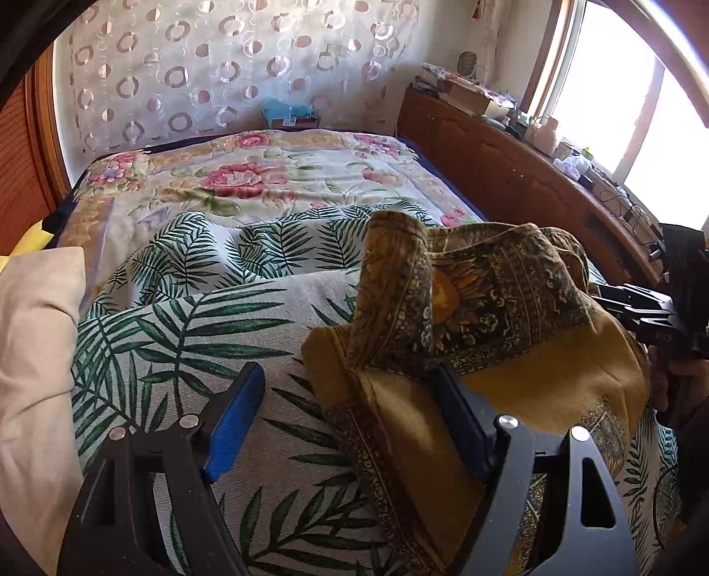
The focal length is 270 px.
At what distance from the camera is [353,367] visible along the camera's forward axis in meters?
0.10

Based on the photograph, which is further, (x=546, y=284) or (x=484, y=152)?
(x=484, y=152)

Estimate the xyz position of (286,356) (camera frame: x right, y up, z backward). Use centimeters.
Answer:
(-3.0, -2.8, -12.8)

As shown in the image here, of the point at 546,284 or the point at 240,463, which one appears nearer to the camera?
the point at 240,463

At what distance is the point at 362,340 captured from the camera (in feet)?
0.33

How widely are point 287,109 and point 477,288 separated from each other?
5.567 feet

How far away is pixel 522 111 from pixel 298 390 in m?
1.96

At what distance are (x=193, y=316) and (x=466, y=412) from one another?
135mm

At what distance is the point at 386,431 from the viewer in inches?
3.48

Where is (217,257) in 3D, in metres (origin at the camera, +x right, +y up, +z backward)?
(-0.189, 0.058, -0.362)

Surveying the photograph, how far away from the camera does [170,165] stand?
73.2 cm

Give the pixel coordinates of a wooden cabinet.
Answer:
(509, 177)

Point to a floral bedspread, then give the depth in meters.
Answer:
[265, 177], 0.741 meters

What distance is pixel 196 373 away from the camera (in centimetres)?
11.3

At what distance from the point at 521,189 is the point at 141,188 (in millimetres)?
1583

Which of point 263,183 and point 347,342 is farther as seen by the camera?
point 263,183

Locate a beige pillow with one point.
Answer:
[35,354]

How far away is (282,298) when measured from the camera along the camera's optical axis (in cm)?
14.8

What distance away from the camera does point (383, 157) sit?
1.00 m

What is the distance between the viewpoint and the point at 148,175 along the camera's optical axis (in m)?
0.68
